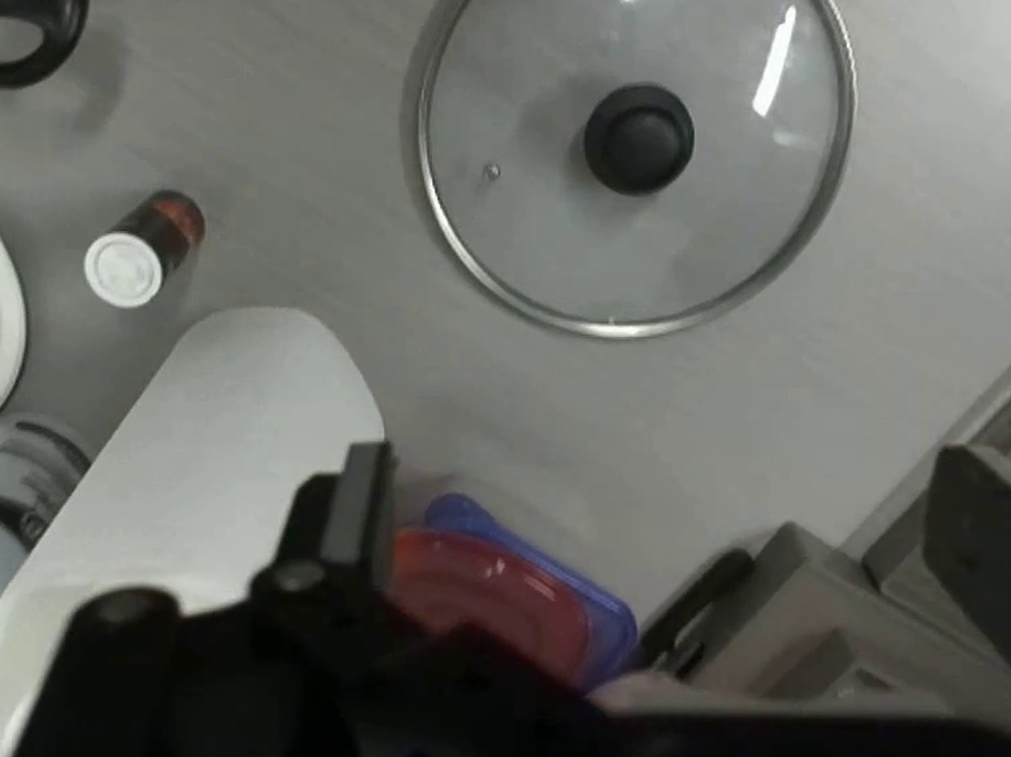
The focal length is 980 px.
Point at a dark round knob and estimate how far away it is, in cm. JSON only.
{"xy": [639, 131], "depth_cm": 52.0}
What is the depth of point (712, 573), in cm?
68.7
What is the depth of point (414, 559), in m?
0.591
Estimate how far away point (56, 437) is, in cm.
64.8
